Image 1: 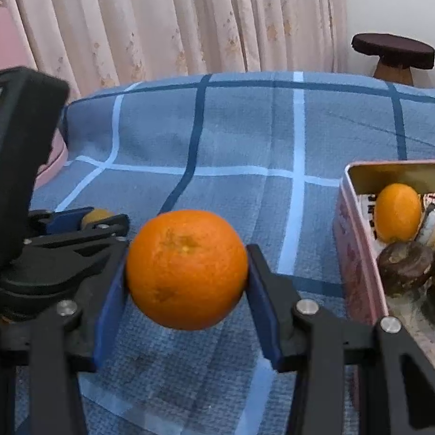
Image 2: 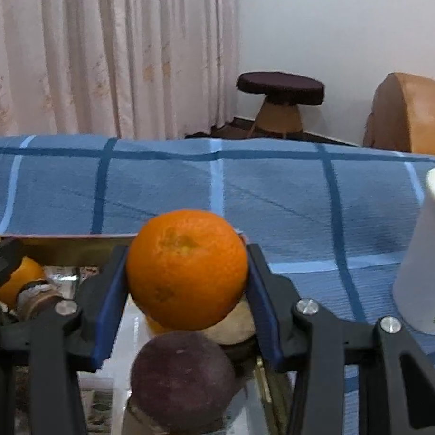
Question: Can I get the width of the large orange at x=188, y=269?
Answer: 4 cm, roughly.

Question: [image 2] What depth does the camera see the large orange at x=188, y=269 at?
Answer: It's about 9 cm away.

